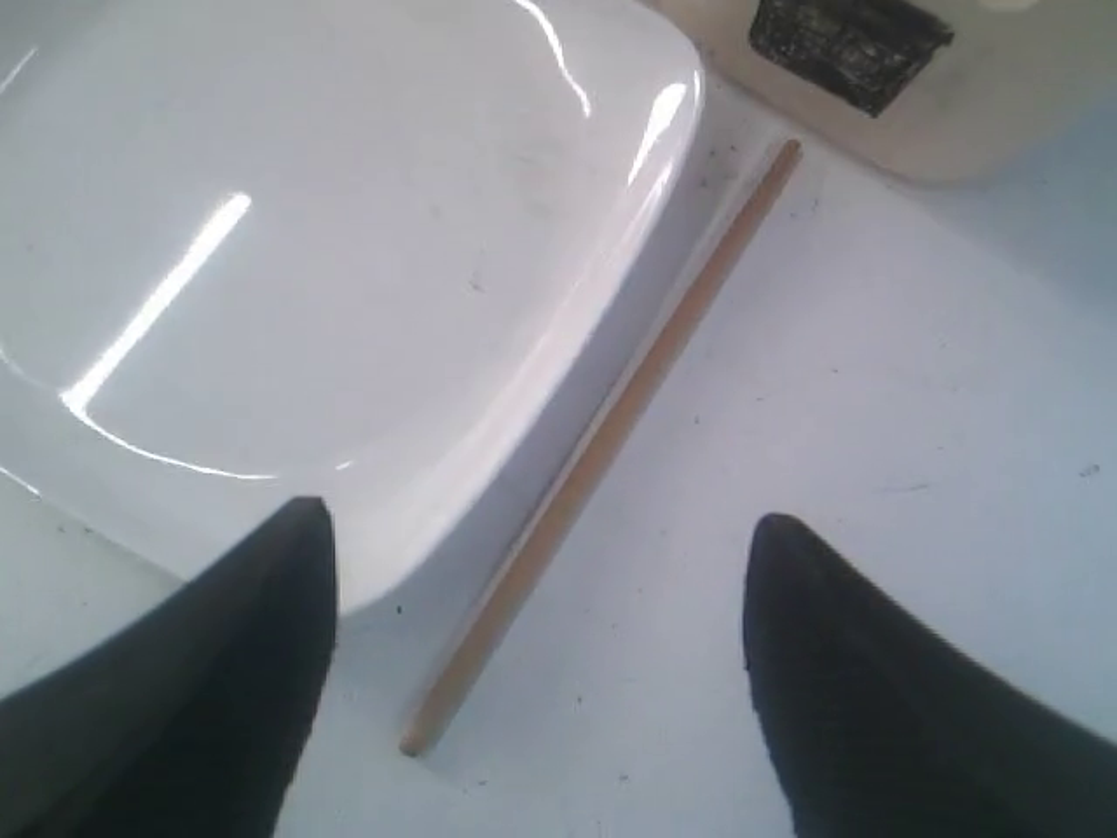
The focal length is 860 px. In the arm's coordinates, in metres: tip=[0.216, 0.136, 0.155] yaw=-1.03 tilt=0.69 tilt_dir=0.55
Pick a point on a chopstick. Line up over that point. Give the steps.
Chopstick: at (601, 444)
Where the gripper would land: (544, 650)
Error right in the picture ≈ 0.016 m
Error up in the picture ≈ 0.062 m
Picture right, in the arm's axes = (cos(yaw), sin(yaw)) = (cos(-1.03), sin(-1.03)) = (0.515, -0.857)
Picture up, in the arm's axes = (-sin(yaw), cos(yaw)) = (0.857, 0.515)
Move = error right × picture right + error up × picture up = 0.016 × (0.515, -0.857) + 0.062 × (0.857, 0.515) = (0.061, 0.018) m
Target = tip + move = (0.216, 0.136) + (0.061, 0.018) = (0.277, 0.154) m
Length of the move = √(0.061² + 0.018²) = 0.064 m
Already lined up (within 0.02 m)? 0.064 ≥ 0.02, so no
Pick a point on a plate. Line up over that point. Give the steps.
Plate: at (315, 262)
Where the gripper would land: (544, 650)
Error right in the picture ≈ -0.078 m
Error up in the picture ≈ 0.121 m
Picture right, in the arm's axes = (cos(yaw), sin(yaw)) = (cos(-1.03), sin(-1.03)) = (0.515, -0.857)
Picture up, in the arm's axes = (-sin(yaw), cos(yaw)) = (0.857, 0.515)
Move = error right × picture right + error up × picture up = -0.078 × (0.515, -0.857) + 0.121 × (0.857, 0.515) = (0.064, 0.129) m
Target = tip + move = (0.216, 0.136) + (0.064, 0.129) = (0.280, 0.265) m
Length of the move = √(0.064² + 0.129²) = 0.144 m
Already lined up (within 0.02 m)? 0.144 ≥ 0.02, so no
